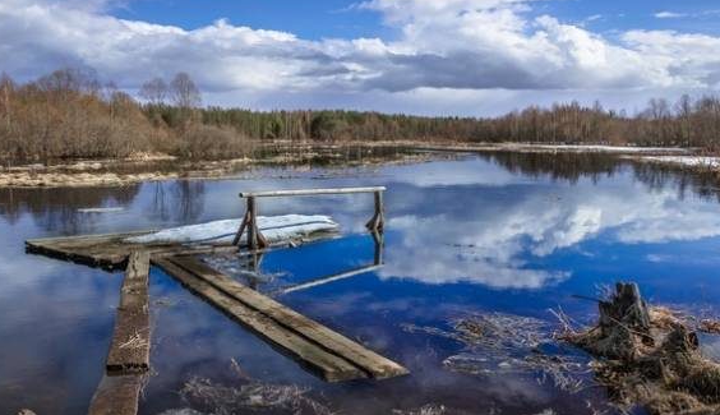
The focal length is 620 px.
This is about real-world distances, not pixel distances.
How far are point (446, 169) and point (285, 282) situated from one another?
40.8m

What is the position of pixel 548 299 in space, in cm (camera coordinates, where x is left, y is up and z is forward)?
(-369, -180, 1240)

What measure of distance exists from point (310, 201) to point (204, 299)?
1746 centimetres

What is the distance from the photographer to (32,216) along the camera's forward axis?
23769 millimetres

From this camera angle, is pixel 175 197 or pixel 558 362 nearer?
pixel 558 362

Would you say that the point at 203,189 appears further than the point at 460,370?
Yes

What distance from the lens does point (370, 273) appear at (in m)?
14.5

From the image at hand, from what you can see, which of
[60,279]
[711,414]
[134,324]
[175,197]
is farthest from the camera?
[175,197]

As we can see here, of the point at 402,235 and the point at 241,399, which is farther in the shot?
the point at 402,235

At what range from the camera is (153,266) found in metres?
15.1

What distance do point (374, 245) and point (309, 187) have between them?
1780 cm

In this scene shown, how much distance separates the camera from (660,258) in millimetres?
16503

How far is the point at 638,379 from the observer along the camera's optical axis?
26.9 feet

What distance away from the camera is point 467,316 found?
1116 cm

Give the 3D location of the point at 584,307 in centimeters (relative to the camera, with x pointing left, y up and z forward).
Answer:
(-421, -187, 1190)

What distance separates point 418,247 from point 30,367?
36.9ft

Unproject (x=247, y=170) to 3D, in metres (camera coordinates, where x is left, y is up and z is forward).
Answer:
(9.22, 3.02, 50.40)

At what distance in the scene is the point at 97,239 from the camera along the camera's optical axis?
56.7 ft

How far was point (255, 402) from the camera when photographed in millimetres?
7498

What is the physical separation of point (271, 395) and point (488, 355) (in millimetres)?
3339

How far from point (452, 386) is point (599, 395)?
1.80 meters

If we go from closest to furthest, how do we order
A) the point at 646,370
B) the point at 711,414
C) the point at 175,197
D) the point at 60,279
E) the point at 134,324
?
the point at 711,414, the point at 646,370, the point at 134,324, the point at 60,279, the point at 175,197

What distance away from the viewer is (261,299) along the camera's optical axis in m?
11.6
